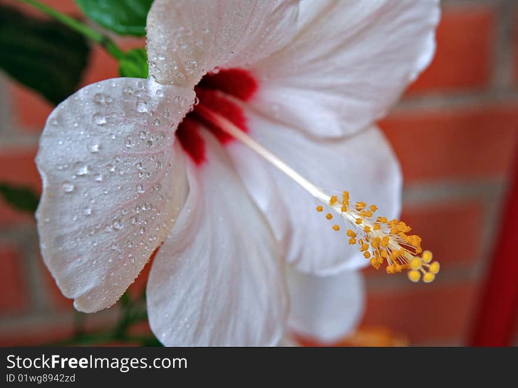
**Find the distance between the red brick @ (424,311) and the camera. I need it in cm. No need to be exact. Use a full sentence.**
In camera coordinates, the red brick @ (424,311) has a depth of 77 cm.

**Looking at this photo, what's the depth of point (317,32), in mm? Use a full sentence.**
Point (317,32) appears at a camera distance of 369 mm.

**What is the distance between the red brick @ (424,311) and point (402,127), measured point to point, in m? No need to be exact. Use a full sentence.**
distance from the red brick @ (424,311) to point (402,127) is roughly 0.19 m

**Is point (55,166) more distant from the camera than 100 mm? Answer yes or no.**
yes

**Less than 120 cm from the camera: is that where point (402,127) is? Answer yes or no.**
yes

